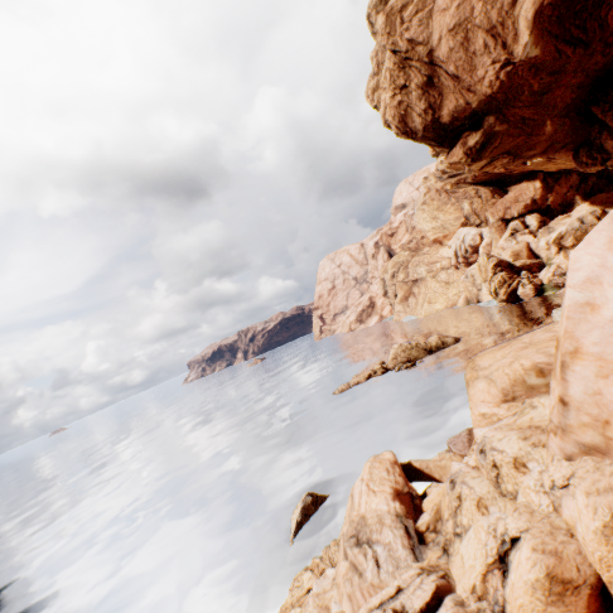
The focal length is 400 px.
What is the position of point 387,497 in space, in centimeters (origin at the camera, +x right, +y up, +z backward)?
(221, -522, -1114)

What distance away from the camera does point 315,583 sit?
40.6 feet

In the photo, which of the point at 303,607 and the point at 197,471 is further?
the point at 197,471

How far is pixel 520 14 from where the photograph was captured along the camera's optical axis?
25960mm

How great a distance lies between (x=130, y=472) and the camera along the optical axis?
188 feet

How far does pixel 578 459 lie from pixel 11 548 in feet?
191

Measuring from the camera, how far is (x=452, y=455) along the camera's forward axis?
498 inches

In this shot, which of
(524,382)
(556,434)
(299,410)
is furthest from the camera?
(299,410)

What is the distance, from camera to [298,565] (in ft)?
64.8

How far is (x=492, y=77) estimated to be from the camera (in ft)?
96.0

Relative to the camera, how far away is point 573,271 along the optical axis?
22.2 ft

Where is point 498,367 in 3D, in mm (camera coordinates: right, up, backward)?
(4962, -1581, -10507)

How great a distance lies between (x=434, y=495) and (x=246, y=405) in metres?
62.8

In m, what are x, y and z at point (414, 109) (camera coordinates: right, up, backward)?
(9.59, 17.60, -35.83)

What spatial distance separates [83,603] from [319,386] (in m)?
39.0

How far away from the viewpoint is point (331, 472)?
28.7 meters

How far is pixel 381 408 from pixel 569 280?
3289 cm

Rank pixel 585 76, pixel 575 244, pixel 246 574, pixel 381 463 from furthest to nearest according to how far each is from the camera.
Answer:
1. pixel 575 244
2. pixel 585 76
3. pixel 246 574
4. pixel 381 463

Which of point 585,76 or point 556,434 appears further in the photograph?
point 585,76

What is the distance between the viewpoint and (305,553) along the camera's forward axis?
2049cm

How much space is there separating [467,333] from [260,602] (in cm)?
4305

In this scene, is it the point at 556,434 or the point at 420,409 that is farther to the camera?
the point at 420,409

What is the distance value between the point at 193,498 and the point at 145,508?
259 inches
